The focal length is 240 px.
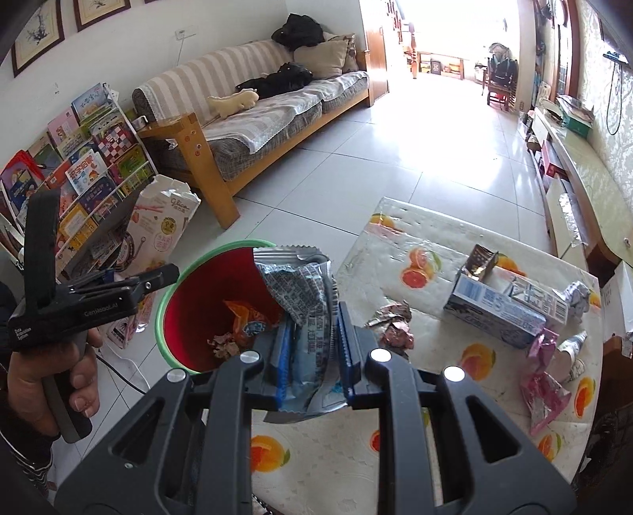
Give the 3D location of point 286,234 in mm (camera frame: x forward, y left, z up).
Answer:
(1082, 128, 62)

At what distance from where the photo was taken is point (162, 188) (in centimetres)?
20.2

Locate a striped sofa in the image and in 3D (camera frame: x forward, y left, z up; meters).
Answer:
(277, 102), at (1.274, 0.226, 0.880)

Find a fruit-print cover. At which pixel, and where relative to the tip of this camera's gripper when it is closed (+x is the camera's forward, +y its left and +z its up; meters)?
(415,238), offset (0.262, -0.172, 0.054)

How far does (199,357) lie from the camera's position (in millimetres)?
372

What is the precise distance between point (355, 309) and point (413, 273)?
0.354ft

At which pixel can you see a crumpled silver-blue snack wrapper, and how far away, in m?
(300, 300), 0.106 m

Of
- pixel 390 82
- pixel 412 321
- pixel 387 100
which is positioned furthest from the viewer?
pixel 390 82

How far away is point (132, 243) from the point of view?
0.190 meters

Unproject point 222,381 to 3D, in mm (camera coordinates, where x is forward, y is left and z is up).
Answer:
(65, 29, -42)

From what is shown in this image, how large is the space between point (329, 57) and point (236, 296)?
2021 millimetres

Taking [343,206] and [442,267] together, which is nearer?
[442,267]

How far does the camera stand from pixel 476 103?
2071 millimetres

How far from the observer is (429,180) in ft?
3.921

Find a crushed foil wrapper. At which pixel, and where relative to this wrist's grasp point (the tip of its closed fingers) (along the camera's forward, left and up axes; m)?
(391, 324), offset (0.127, -0.086, -0.049)

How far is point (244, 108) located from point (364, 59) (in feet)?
4.258

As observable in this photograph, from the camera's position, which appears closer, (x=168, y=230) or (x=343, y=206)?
(x=168, y=230)

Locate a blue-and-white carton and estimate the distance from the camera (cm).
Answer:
(498, 309), 23.5 cm

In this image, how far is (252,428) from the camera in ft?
0.774

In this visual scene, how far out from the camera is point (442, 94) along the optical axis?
2.300 metres

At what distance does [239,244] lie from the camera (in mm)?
408

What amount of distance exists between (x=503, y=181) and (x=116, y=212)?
2.528 metres

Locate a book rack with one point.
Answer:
[79, 159]
